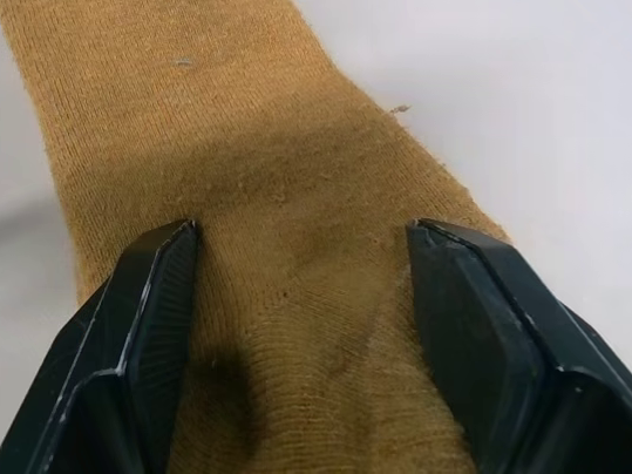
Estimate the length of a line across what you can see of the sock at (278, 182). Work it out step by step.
True size ≈ 8.3 cm
Edges: (74, 244), (415, 142)
Size in pixels = √((415 - 74)² + (244 - 142)²) = 356 px
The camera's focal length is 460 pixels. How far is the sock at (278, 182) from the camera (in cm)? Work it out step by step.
Depth = focal length × true size / size in pixels = 460 × 8.3 / 356 = 10.7 cm
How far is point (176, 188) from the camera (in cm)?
10.2
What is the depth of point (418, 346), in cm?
8.5
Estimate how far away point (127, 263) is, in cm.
7.6
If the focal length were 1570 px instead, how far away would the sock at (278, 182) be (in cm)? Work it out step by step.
Depth = focal length × true size / size in pixels = 1570 × 8.3 / 356 = 36.6 cm
